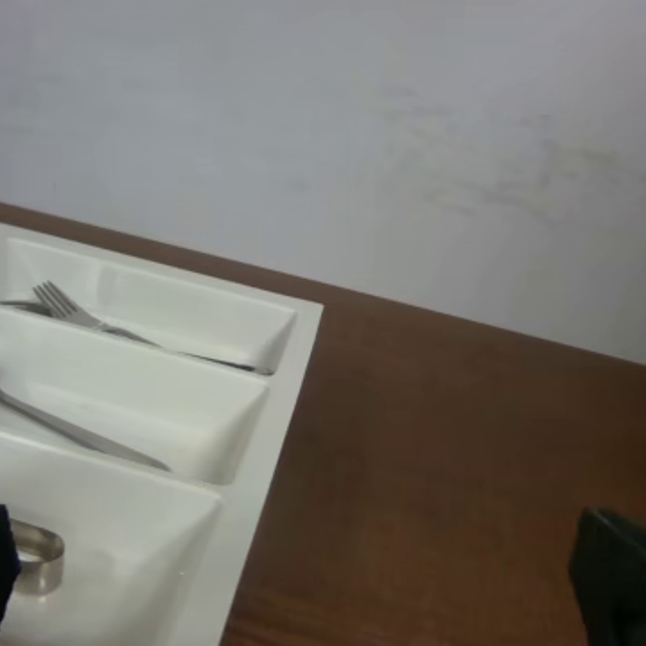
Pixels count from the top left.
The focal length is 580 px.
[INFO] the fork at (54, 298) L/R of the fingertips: left
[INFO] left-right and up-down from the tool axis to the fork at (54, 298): 7.5 in left; 4.3 in down
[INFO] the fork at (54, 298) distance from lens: 18.6 in
